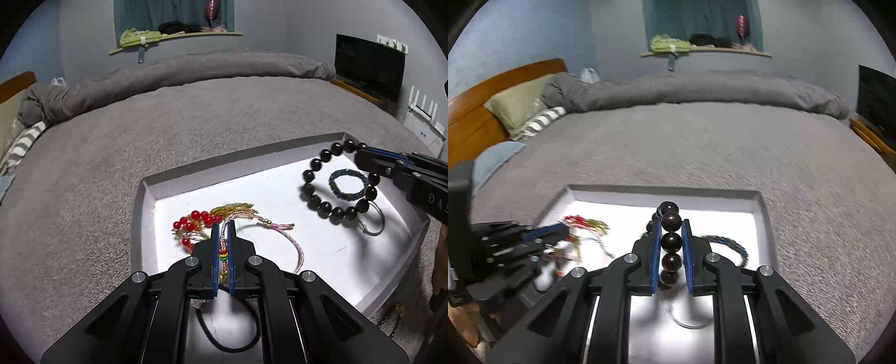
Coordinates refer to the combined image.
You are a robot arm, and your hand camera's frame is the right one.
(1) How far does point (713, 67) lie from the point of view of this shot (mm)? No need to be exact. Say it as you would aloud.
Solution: One thousand six hundred seventy-eight millimetres
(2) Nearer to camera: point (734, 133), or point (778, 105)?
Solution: Point (734, 133)
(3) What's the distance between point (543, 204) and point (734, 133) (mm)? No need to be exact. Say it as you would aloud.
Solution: Four hundred sixty-three millimetres
